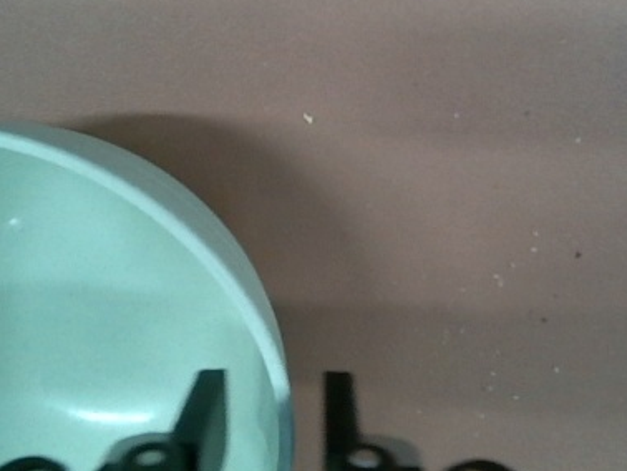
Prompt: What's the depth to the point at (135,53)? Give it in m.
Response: approximately 0.17 m

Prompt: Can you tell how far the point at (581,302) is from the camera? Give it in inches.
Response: approximately 7 in

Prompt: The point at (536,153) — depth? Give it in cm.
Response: approximately 17 cm

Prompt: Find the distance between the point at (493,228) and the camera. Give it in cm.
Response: approximately 18 cm

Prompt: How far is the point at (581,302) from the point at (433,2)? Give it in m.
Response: approximately 0.10 m

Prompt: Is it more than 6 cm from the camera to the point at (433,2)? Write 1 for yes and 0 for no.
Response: 1

